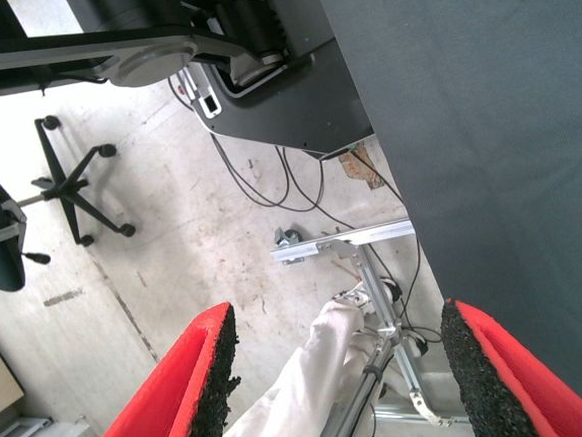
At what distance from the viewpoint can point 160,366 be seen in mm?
72

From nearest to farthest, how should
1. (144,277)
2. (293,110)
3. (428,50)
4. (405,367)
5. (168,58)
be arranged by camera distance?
(428,50), (168,58), (293,110), (405,367), (144,277)

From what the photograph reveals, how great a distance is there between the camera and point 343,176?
1.329 metres

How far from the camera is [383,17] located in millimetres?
216

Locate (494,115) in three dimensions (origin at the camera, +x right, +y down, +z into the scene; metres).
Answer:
(0.109, -0.056, 0.206)

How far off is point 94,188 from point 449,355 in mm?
2228

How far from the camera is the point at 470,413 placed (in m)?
0.080

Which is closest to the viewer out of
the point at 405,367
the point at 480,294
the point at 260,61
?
the point at 480,294

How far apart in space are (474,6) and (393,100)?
6.1 cm

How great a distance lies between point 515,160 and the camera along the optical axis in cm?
20.8

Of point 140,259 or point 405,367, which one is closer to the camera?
point 405,367

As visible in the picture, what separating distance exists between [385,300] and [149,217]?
1216 millimetres

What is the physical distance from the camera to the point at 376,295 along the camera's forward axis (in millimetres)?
1289

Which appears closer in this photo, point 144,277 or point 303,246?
point 303,246

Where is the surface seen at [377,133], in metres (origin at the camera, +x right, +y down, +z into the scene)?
(0.054, -0.053, 0.242)

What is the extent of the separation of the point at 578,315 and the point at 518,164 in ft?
0.319

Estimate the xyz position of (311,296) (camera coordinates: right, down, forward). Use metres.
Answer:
(0.085, 0.316, 1.586)

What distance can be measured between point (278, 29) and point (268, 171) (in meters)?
0.644

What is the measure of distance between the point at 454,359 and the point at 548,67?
0.171m

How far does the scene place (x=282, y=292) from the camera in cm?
165.9

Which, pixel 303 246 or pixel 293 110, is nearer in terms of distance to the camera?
pixel 293 110

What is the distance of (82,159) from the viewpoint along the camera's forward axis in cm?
188.9

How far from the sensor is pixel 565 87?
186mm
